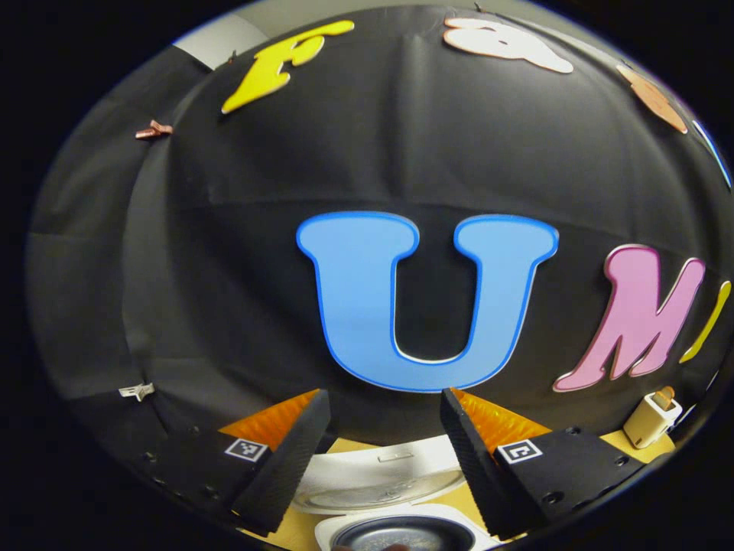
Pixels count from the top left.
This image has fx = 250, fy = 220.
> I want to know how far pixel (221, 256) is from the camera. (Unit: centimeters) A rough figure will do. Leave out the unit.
38
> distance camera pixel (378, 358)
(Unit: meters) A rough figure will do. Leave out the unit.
0.34
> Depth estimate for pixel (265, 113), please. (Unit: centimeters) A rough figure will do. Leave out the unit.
31
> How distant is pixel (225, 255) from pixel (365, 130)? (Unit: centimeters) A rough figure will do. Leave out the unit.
32
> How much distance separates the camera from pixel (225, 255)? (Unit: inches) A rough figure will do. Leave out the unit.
15
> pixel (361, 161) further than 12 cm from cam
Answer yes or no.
Yes.
